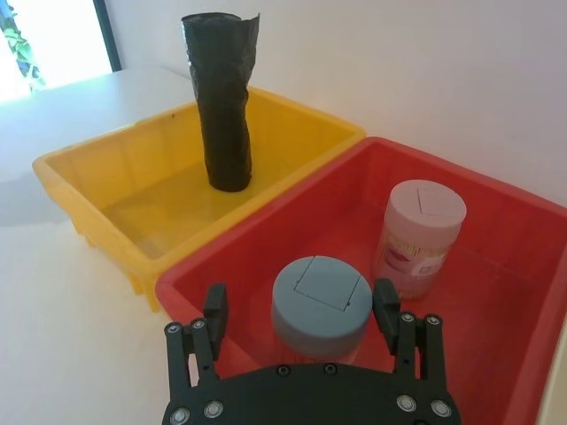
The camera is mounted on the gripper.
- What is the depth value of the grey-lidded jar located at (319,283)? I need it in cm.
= 17.9
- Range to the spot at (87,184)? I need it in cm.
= 34.1
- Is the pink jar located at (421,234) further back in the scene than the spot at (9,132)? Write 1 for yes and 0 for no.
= 0
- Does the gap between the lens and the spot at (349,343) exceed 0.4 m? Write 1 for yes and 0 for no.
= 0
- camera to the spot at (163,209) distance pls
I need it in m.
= 0.365
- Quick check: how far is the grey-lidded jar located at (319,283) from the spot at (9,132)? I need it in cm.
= 54.0
